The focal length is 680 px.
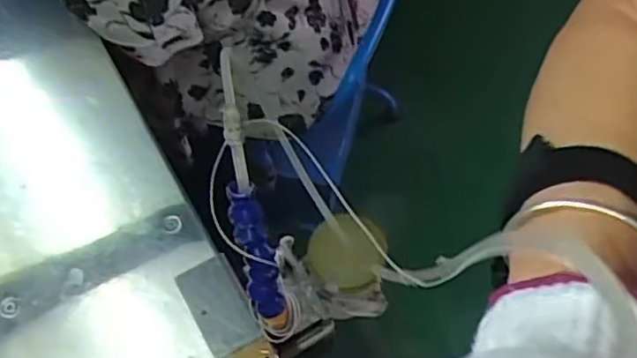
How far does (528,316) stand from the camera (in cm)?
22.7

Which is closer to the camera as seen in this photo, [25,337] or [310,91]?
[25,337]

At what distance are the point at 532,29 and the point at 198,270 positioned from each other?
1158 millimetres

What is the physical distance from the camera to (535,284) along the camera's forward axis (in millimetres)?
240

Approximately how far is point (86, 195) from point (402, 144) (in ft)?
2.760

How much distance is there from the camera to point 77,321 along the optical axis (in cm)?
60.1

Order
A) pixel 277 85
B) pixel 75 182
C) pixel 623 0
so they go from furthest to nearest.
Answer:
pixel 75 182 → pixel 277 85 → pixel 623 0

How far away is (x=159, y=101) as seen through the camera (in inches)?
39.09

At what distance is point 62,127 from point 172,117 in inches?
30.58

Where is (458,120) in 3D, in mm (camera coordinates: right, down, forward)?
(339, -142, 1641)

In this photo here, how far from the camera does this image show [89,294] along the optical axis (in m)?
0.612

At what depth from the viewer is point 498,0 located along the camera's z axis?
1358 mm

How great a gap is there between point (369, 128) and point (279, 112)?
646 millimetres

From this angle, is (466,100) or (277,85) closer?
(277,85)

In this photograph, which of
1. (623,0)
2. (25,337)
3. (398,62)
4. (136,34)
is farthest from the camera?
(398,62)

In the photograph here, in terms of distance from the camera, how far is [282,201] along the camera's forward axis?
1233 mm

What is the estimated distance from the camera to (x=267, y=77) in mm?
927

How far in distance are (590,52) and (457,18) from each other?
3.583ft

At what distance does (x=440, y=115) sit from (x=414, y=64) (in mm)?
189

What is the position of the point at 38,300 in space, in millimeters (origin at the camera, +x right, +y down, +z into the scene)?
(-251, 109, 607)

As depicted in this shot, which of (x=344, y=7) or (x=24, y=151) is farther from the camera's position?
(x=24, y=151)

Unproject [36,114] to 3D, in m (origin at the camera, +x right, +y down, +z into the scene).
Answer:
(-0.682, -0.157, 1.637)

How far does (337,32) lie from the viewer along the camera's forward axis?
0.953 meters
